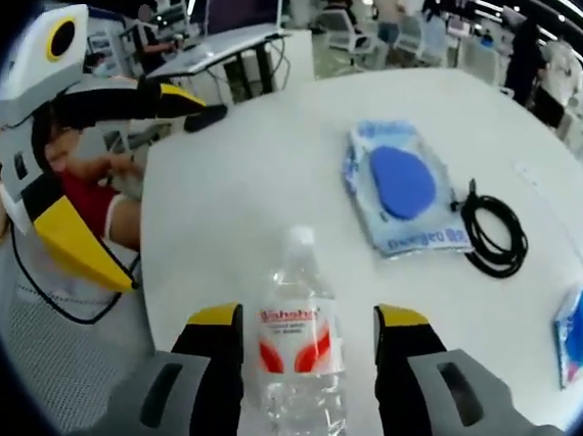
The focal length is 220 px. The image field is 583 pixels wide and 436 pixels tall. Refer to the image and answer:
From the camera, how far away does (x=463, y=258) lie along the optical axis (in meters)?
0.166

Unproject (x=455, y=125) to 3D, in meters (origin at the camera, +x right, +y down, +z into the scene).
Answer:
(0.311, -0.179, 0.299)

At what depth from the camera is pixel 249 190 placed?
26.1 cm

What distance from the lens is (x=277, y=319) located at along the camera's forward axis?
119mm

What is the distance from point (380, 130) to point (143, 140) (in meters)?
1.487

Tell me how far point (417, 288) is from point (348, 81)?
493mm

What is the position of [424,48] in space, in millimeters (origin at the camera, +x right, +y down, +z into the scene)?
(1449, -1909, 1508)

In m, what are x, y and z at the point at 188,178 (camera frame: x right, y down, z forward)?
(-0.155, -0.059, 0.297)

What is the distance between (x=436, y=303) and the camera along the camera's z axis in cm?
15.0

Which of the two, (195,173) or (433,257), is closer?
(433,257)

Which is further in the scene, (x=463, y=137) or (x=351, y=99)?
(x=351, y=99)

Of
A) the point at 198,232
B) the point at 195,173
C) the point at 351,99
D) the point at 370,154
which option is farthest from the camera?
the point at 351,99

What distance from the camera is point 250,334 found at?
16.4cm

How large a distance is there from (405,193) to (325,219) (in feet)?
0.302

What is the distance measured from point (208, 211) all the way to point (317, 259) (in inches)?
5.67

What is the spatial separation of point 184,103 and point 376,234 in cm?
20.8

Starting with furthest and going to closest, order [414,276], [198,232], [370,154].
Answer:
[370,154]
[198,232]
[414,276]

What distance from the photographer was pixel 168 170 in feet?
1.055

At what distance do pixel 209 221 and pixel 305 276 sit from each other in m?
0.130

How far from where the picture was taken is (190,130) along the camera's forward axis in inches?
15.02

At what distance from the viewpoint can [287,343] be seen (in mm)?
110

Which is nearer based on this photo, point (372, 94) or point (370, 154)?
point (370, 154)

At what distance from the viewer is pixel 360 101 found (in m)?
0.368
